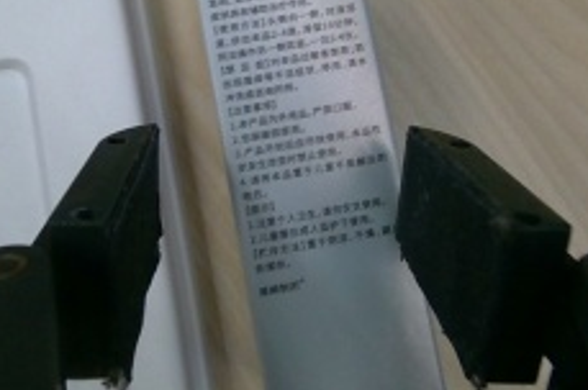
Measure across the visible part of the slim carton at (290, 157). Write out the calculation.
Actual span ≈ 3.4 cm
Edges: (230, 170), (389, 138)
Span in pixels = √((389 − 230)² + (170 − 138)²) = 162 px
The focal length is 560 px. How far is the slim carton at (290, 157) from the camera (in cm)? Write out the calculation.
Depth = focal length × actual span ÷ span in pixels = 560 × 3.4 ÷ 162 = 11.8 cm
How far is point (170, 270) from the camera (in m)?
0.181
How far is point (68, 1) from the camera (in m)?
0.181
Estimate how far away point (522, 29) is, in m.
0.208
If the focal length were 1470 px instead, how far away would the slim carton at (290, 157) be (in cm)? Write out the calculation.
Depth = focal length × actual span ÷ span in pixels = 1470 × 3.4 ÷ 162 = 30.9 cm
